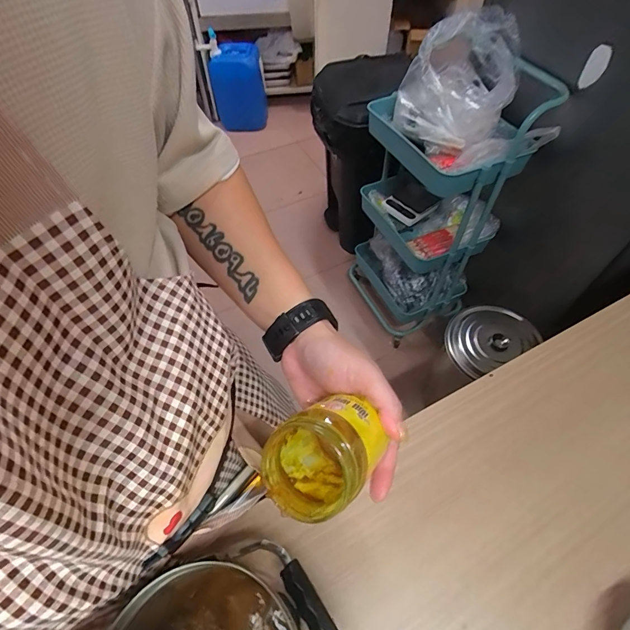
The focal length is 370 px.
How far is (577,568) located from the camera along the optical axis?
372 mm

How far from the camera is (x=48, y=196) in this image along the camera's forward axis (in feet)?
0.545

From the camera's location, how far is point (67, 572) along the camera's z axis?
0.214 metres

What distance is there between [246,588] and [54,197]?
35.2 cm

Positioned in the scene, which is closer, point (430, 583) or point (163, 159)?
point (163, 159)

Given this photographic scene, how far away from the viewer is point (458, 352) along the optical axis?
1.010 m

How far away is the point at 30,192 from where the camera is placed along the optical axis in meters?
0.160

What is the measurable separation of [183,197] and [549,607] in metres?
0.515

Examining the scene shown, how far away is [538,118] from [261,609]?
0.987 m

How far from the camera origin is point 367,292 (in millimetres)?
1553

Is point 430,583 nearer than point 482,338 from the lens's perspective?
Yes

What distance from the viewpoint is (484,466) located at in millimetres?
432

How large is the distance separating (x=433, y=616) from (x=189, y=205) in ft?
1.476

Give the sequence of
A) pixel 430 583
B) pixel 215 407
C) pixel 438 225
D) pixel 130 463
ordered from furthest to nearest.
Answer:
pixel 438 225 → pixel 430 583 → pixel 215 407 → pixel 130 463

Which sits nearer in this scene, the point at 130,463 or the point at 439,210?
the point at 130,463

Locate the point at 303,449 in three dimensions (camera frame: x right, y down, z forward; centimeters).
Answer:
(-0.9, 10.4, 28.6)

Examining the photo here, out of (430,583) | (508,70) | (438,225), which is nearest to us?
(430,583)

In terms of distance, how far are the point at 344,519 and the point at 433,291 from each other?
1096 millimetres

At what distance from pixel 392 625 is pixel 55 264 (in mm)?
410

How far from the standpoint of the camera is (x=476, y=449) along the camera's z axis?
442mm

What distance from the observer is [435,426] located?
1.503 feet

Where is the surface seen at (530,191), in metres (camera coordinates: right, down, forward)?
(0.638, -0.364, 1.096)

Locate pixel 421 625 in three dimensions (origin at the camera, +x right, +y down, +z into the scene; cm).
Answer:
(10.1, 29.2, 34.9)
